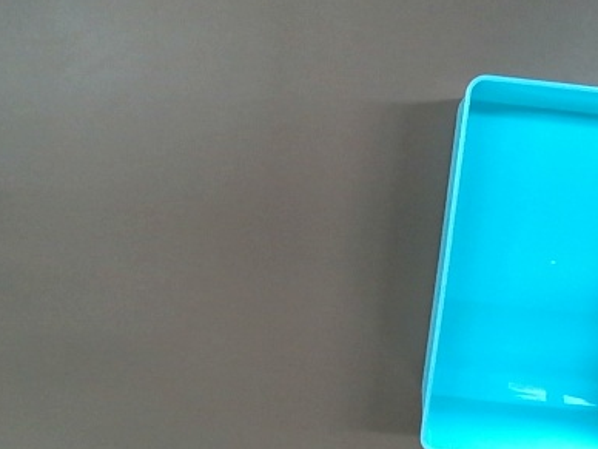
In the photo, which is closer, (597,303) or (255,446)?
(597,303)

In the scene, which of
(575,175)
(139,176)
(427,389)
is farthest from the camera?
(139,176)

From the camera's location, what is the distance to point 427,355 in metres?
0.559

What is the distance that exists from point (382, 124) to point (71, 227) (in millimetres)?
320

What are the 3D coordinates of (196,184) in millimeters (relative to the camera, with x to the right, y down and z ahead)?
(-97, -38, 591)

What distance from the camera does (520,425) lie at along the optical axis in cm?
54.8

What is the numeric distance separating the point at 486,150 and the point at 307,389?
29.8 cm

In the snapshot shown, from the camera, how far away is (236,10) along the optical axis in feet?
1.849

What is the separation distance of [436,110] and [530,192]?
120 mm

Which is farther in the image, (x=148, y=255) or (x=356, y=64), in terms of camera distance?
(x=148, y=255)

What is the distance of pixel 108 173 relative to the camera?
0.600m

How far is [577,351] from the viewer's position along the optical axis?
1.880 feet

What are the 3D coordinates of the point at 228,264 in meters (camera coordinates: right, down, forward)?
(-0.068, 0.040, 0.599)

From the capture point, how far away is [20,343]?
636mm

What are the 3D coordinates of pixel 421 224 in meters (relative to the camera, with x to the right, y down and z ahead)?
(0.119, 0.000, 0.571)

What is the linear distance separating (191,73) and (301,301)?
9.46 inches

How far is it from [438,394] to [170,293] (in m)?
0.291

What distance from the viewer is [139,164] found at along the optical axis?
0.595 meters

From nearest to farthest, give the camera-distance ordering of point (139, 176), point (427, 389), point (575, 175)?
1. point (427, 389)
2. point (575, 175)
3. point (139, 176)

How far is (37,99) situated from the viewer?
1.959ft

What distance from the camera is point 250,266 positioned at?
23.49 inches

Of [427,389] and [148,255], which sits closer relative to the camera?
[427,389]

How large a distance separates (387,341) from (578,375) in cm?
20.1
